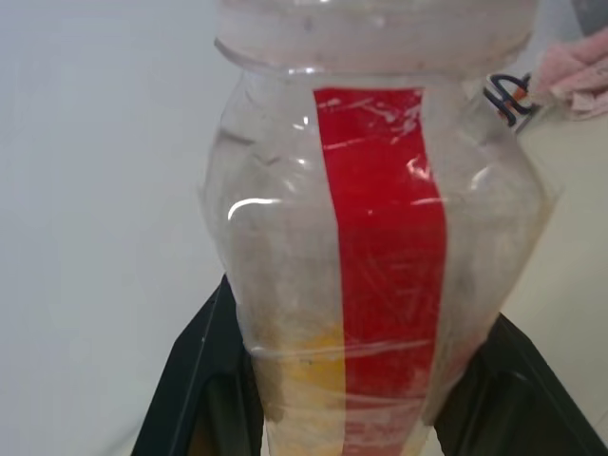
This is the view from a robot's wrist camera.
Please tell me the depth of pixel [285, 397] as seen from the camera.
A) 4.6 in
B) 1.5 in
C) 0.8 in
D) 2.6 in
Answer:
D
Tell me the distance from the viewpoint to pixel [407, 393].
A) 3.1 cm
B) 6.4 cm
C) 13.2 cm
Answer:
B
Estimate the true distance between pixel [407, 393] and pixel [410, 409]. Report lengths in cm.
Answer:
0.5 cm
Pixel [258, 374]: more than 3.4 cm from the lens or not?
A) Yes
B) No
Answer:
A
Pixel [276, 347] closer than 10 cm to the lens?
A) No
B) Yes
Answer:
B
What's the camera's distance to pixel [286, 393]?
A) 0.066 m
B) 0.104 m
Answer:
A
